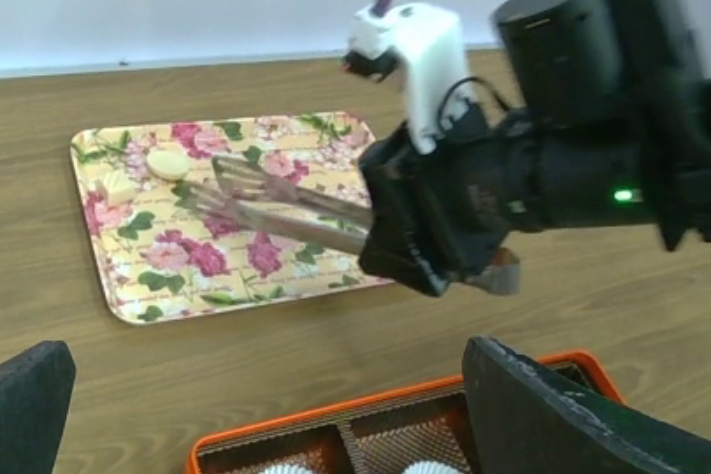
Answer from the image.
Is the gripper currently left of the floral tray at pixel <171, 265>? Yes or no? no
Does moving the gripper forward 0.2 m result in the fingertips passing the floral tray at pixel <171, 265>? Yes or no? no
